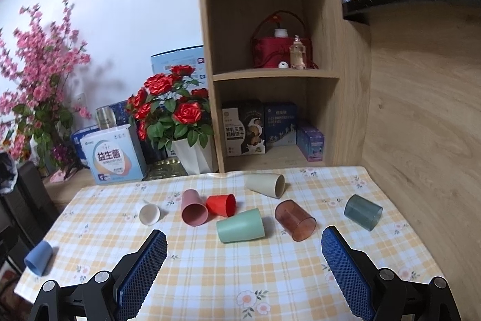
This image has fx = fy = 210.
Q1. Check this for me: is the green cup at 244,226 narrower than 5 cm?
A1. no

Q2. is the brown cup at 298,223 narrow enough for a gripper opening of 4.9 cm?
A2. no

